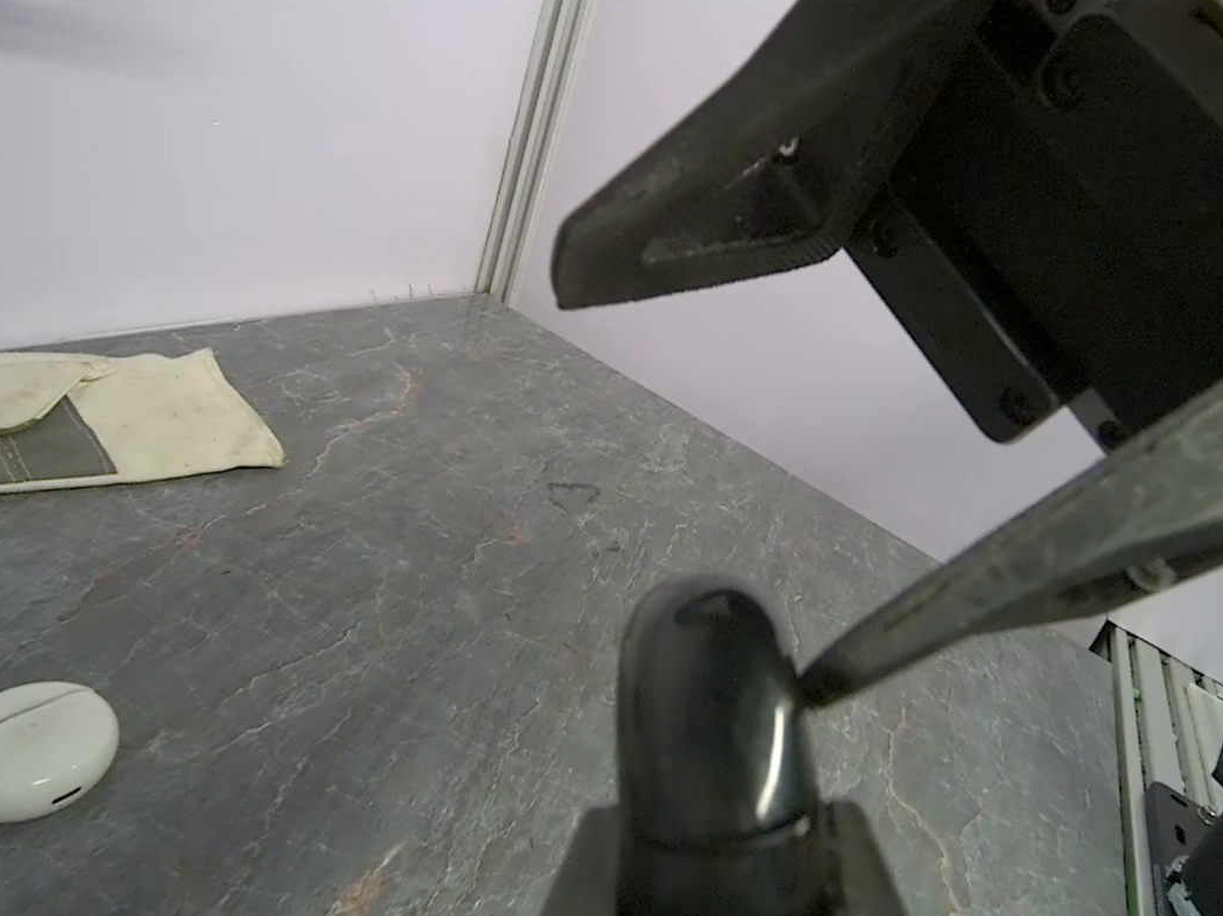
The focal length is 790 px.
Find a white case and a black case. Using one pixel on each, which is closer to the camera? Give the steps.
White case: at (28, 766), depth ≈ 27.0 cm
Black case: at (710, 725), depth ≈ 7.8 cm
Compare the depths: 7.8 < 27.0
Closer to the camera: black case
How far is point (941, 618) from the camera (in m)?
0.09
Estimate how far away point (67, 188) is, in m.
0.51
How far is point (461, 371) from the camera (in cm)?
68.8
